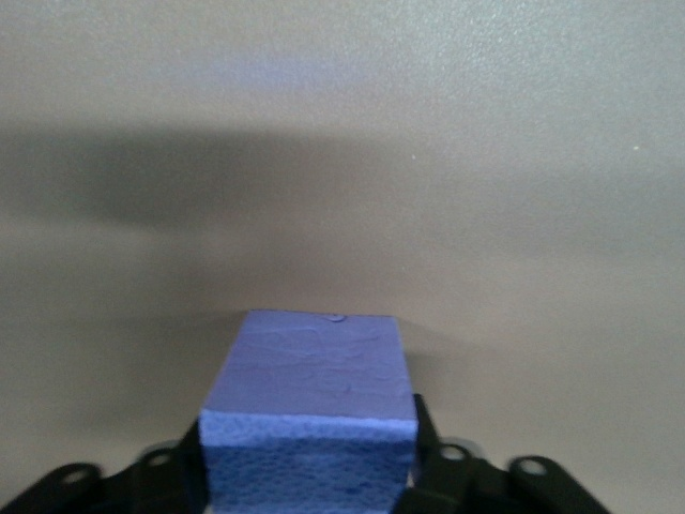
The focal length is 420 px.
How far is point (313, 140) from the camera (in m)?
0.138
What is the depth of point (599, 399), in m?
0.176
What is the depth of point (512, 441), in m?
0.185
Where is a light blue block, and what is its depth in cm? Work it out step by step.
Location: (307, 417)
Edges: (201, 412), (414, 412)
Size in pixels = 414 - 201 = 213 px
Real size ≈ 5.7 cm
Distance = focal length × real size / size in pixels = 420 × 5.7 / 213 = 11.2 cm
